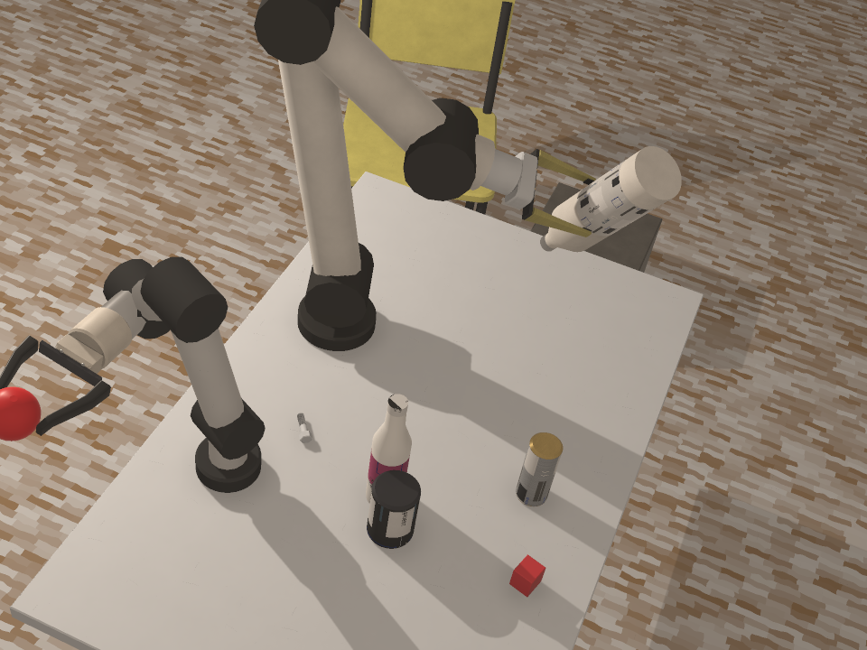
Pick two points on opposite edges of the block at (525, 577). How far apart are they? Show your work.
Real size ≈ 5.0 cm
Opposite edges: (517, 588), (537, 562)
Size in the image = sqrt((537 - 517)^2 + (588 - 562)^2) = 33 px
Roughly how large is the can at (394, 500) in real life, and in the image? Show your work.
Real size ≈ 12.3 cm
Opposite edges: (387, 547), (399, 470)
Size in the image = sqrt((399 - 387)^2 + (547 - 470)^2) = 78 px
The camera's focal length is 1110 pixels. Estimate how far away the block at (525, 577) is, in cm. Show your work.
Distance = focal length * real size / size in the image = 1110 * 5.0 / 33 = 168.2 cm
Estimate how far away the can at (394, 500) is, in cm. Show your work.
Distance = focal length * real size / size in the image = 1110 * 12.3 / 78 = 175.0 cm
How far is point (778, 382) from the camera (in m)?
3.279
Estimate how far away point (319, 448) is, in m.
1.830
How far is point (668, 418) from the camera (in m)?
3.125
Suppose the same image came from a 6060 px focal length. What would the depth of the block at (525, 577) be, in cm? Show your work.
Distance = focal length * real size / size in the image = 6060 * 5.0 / 33 = 918.2 cm
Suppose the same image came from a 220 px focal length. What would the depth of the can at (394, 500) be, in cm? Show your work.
Distance = focal length * real size / size in the image = 220 * 12.3 / 78 = 34.7 cm
